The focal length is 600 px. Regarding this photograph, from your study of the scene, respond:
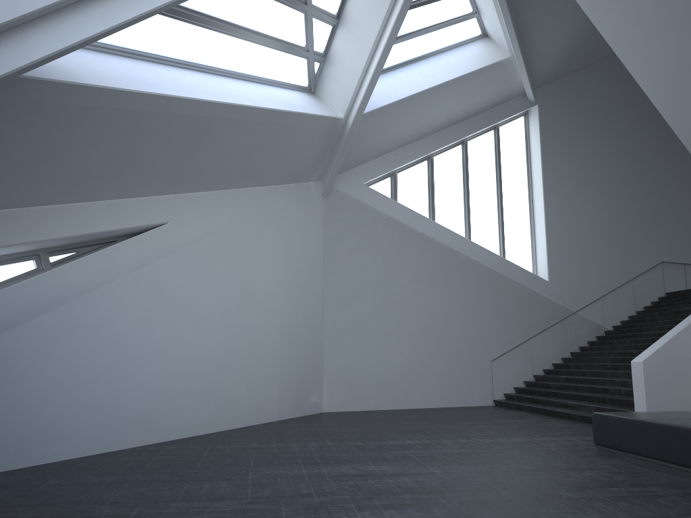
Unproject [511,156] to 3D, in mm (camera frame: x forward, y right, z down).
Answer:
(19668, 5467, -3360)

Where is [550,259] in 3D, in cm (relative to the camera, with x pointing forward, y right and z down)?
(1887, 648, 1)

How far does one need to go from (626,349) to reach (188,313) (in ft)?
39.8

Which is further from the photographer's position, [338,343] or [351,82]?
[338,343]

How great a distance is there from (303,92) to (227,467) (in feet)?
30.4

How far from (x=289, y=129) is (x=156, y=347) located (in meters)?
5.30

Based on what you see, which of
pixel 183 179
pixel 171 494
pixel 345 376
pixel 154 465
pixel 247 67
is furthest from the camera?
pixel 345 376

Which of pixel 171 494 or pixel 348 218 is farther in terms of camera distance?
pixel 348 218

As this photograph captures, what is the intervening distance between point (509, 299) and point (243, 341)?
9.21 meters

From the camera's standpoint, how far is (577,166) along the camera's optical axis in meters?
20.0

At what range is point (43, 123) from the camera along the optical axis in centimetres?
728

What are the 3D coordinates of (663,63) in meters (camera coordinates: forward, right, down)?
(11.24, 5.98, -3.67)

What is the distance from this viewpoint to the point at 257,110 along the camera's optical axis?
11.0 metres

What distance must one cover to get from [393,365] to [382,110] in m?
6.70

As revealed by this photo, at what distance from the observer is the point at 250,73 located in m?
12.0

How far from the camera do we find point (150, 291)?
31.6ft

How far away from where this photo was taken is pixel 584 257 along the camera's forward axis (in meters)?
19.5

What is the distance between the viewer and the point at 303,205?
48.8 ft

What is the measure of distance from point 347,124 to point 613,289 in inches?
440

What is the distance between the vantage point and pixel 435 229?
56.6 feet

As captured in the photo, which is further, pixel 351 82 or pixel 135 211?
pixel 351 82

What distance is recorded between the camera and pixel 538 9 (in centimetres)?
1598

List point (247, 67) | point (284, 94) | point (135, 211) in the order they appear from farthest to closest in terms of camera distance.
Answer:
point (284, 94), point (247, 67), point (135, 211)
